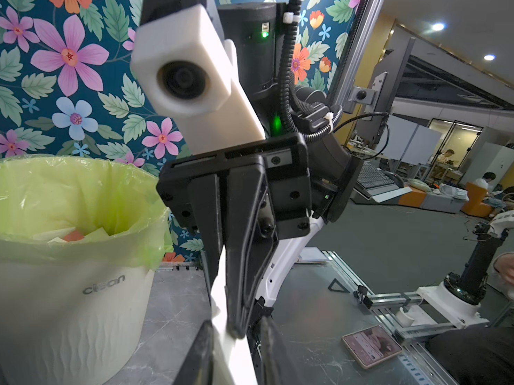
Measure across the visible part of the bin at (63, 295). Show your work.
Physical size ≈ 37.5 cm
Edges: (13, 158), (127, 360)
Size in the image = √((127 − 13)² + (360 − 158)²) = 232 px
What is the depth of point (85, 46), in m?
0.484
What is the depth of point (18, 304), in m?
0.273
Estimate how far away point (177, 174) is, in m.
0.156
